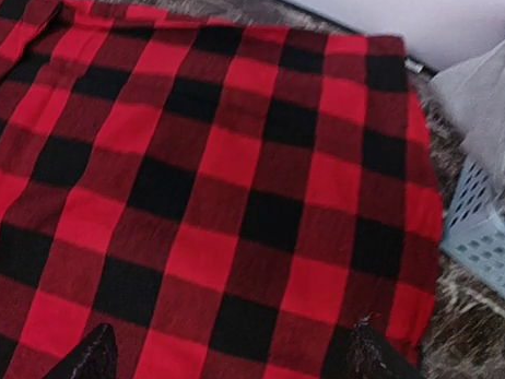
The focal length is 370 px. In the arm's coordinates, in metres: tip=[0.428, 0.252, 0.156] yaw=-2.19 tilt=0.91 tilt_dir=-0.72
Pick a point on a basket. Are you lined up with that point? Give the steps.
Basket: at (498, 252)
Going straight down, the gripper lands at: (206, 333)
Error right in the picture ≈ 0.203 m
Error up in the picture ≈ 0.035 m
Picture right, in the arm's axes = (cos(yaw), sin(yaw)) = (cos(-2.19), sin(-2.19)) = (-0.580, -0.814)
Picture up, in the arm's axes = (-sin(yaw), cos(yaw)) = (0.814, -0.580)
Move = error right × picture right + error up × picture up = 0.203 × (-0.580, -0.814) + 0.035 × (0.814, -0.580) = (-0.089, -0.186) m
Target = tip + move = (0.428, 0.252) + (-0.089, -0.186) = (0.339, 0.066) m
Length of the move = √((-0.089)² + (-0.186)²) = 0.206 m
Lined up (within 0.02 m)? 0.206 ≥ 0.02, so no
